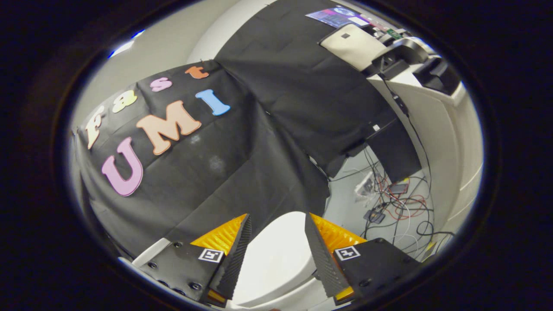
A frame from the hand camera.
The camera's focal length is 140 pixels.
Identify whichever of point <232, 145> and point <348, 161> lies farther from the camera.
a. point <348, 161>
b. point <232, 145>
a
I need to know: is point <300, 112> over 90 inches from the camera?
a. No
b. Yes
a
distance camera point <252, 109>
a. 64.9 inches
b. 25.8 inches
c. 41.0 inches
c
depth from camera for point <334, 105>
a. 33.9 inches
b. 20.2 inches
a
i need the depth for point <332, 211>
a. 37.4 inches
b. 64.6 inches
a
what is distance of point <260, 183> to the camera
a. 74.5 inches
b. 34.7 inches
b
